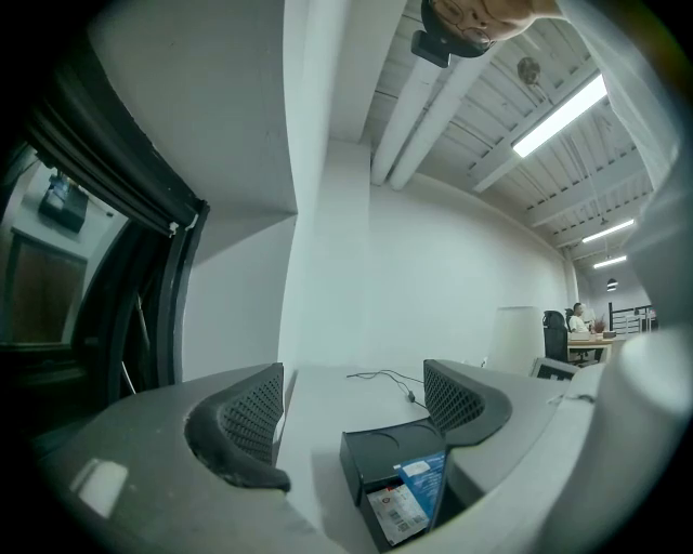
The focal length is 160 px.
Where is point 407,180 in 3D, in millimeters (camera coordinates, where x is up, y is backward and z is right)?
(935, -1355, 558)

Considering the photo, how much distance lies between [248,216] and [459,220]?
76.98 inches

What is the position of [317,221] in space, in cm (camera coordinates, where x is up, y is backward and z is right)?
(38.9, -105.5, -20.7)

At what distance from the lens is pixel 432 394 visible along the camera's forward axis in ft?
0.249

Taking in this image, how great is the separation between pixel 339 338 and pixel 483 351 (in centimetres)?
156.9

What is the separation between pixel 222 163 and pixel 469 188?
235.9cm

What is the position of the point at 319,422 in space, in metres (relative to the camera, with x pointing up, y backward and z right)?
(-0.422, -0.383, -0.084)

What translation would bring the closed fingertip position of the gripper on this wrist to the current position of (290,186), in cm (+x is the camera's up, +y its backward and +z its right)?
(25.4, -20.6, -13.3)

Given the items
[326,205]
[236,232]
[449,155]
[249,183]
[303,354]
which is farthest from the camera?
[449,155]

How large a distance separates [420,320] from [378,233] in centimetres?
82.1

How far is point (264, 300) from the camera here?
0.366 metres

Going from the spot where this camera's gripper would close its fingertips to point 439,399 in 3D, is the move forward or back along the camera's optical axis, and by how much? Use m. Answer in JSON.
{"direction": "back", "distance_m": 0.041}

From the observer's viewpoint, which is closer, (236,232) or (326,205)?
(236,232)

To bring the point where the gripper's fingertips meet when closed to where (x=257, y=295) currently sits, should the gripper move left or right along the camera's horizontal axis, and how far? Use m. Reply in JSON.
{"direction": "left", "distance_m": 0.229}

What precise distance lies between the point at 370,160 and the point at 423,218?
0.743m

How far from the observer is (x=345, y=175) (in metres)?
1.167

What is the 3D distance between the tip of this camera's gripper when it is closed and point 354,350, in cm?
92.5

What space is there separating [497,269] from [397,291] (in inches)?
55.50

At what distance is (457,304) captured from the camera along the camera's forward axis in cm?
136.4

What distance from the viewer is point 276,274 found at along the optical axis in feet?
1.252

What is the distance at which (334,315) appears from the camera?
0.967 metres

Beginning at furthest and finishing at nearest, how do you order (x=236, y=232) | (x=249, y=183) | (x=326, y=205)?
1. (x=326, y=205)
2. (x=236, y=232)
3. (x=249, y=183)

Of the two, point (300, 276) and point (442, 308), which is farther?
point (442, 308)

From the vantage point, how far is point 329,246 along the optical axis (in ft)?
3.412

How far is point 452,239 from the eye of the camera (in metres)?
1.476

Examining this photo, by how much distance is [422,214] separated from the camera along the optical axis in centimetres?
146.5
